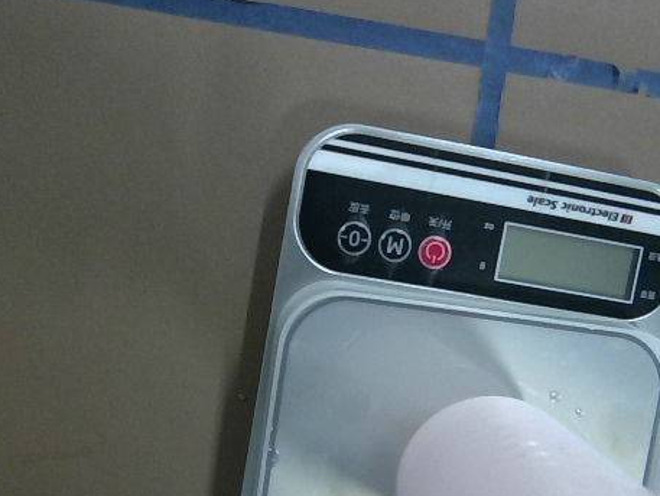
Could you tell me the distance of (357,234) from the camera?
0.236 meters

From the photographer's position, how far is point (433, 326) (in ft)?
0.741

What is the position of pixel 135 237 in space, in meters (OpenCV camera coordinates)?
(-0.070, -0.004, 0.247)

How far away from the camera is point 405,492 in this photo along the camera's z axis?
0.200 m

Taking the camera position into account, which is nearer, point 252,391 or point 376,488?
point 376,488

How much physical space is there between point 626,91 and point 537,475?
16.2cm

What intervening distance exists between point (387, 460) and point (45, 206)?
0.490 ft

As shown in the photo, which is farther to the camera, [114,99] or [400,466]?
[114,99]

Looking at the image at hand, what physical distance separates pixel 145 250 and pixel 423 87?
4.68 inches

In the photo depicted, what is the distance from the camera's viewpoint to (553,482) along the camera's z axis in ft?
0.535

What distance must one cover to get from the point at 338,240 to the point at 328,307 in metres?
0.026

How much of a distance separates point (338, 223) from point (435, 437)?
7.9 cm

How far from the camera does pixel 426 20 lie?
25.0 cm

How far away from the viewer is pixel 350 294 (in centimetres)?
22.2

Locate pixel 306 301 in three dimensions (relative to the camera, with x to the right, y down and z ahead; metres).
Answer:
(-0.008, 0.018, 0.223)

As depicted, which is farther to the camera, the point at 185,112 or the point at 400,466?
the point at 185,112

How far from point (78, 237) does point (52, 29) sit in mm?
72

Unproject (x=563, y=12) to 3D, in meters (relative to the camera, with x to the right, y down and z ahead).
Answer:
(0.089, -0.089, 0.255)

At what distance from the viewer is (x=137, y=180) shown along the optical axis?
24.5 centimetres

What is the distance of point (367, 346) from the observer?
22.4 centimetres

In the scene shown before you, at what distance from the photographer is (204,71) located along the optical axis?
245 millimetres
